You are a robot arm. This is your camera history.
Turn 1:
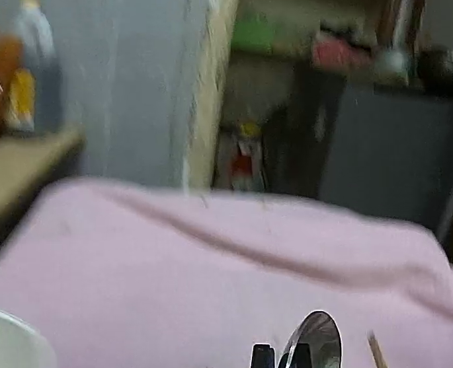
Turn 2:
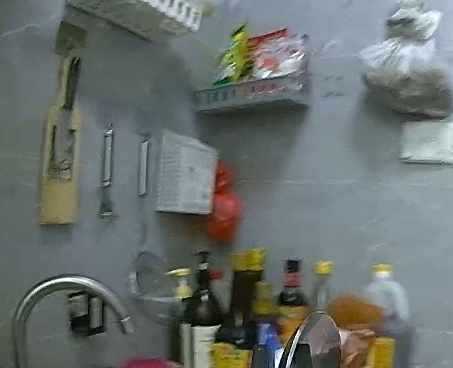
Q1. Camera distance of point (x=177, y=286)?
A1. Its depth is about 858 millimetres.

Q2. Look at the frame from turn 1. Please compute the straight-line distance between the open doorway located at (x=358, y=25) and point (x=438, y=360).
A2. Approximately 1990 millimetres.

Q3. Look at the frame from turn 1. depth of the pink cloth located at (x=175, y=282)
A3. About 331 millimetres.

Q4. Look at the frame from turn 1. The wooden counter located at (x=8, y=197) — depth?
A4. About 462 millimetres.

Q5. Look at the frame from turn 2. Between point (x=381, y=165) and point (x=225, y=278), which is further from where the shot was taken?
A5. I'd go with point (x=225, y=278).

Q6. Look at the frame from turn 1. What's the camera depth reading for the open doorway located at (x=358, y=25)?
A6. About 1930 millimetres from the camera.

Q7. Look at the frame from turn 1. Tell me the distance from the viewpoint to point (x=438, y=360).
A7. That's 273 millimetres.

